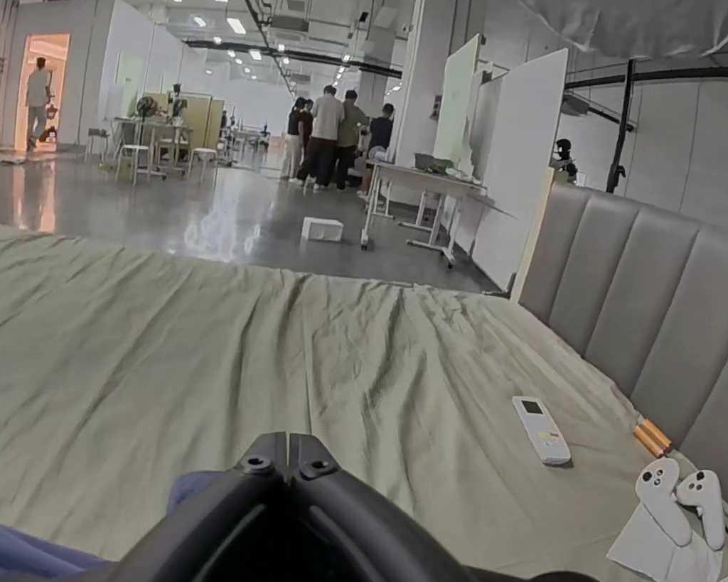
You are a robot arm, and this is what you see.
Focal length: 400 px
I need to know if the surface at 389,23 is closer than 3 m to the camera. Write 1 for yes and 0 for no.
0
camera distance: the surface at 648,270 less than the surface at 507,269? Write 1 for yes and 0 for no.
1
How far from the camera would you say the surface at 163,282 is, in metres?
0.73 m.
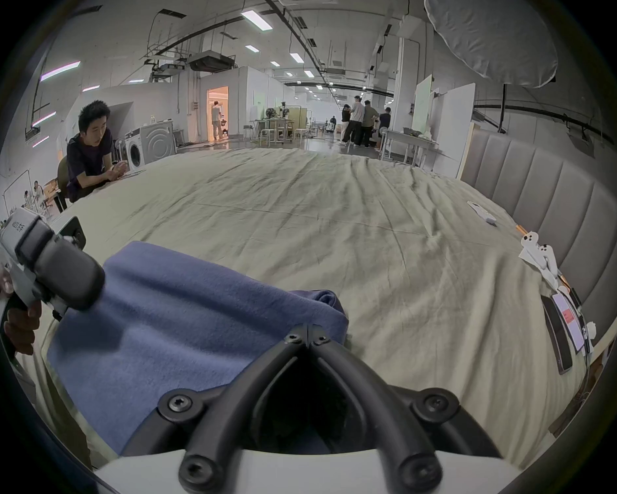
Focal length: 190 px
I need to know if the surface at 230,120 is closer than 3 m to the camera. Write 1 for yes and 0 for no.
0
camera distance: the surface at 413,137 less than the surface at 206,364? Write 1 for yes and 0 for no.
0
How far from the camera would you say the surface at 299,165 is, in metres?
0.57 m.
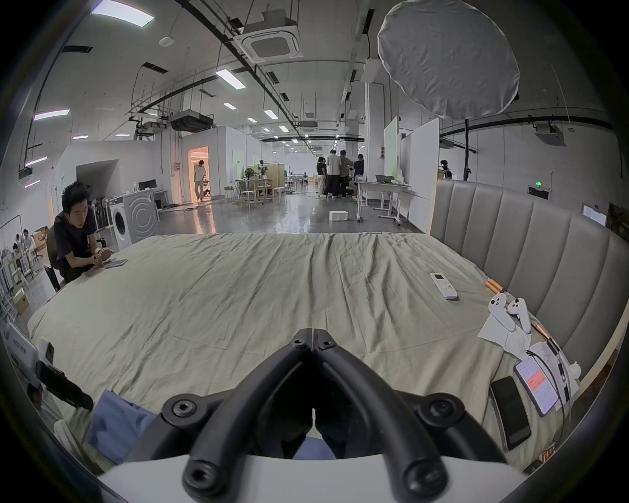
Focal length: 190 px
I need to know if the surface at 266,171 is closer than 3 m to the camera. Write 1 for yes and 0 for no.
0
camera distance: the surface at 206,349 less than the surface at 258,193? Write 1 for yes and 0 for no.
1
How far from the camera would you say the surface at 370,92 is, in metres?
4.39 m.
